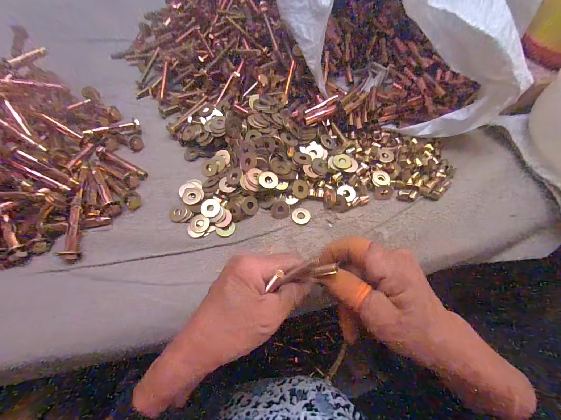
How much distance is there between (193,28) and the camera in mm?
362

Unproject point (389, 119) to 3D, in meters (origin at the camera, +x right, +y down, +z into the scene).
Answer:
(0.141, -0.117, 0.331)

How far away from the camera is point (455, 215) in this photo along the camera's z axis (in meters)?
0.282

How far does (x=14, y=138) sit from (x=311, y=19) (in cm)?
33.5

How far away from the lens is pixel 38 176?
259mm

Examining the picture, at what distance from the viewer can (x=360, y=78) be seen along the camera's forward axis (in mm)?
345

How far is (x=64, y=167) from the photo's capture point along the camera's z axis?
28.1cm

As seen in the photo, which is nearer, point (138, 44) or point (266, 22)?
point (266, 22)

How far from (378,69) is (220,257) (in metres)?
0.318

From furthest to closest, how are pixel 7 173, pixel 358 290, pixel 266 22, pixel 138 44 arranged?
pixel 138 44 → pixel 266 22 → pixel 7 173 → pixel 358 290

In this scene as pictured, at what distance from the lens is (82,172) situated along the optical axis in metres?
0.295

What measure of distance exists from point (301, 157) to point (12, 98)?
328mm

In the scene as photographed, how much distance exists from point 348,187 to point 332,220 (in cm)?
4.3

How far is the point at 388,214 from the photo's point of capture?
11.36 inches

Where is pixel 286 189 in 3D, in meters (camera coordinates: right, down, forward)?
(0.007, -0.023, 0.286)

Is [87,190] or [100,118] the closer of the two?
[87,190]

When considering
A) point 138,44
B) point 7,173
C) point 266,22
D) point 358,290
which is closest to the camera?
point 358,290

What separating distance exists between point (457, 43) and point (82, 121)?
0.439 metres

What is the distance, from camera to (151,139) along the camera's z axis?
1.090 feet

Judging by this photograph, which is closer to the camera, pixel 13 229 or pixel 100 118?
pixel 13 229

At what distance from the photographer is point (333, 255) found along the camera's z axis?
20.7 cm

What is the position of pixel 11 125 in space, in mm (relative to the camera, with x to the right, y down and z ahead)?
(-281, -88, 266)

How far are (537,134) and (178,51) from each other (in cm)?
44.6
